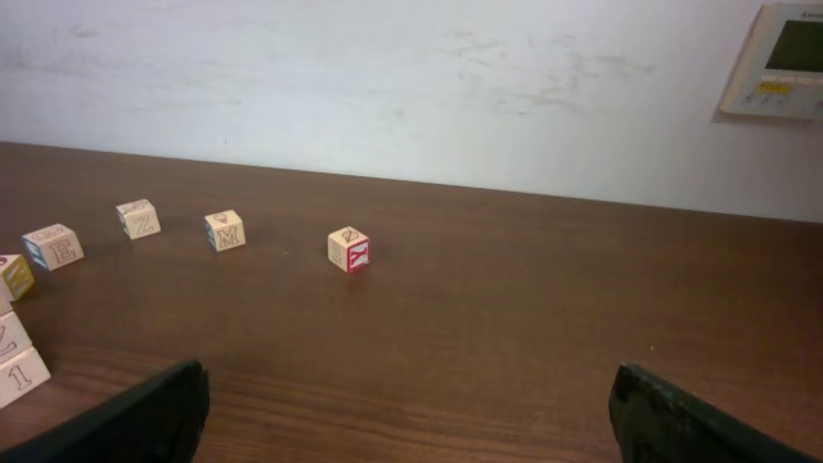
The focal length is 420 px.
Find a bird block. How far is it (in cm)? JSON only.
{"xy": [350, 243], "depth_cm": 40.8}
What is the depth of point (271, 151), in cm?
64.1
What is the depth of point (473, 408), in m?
0.290
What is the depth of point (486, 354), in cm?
33.5
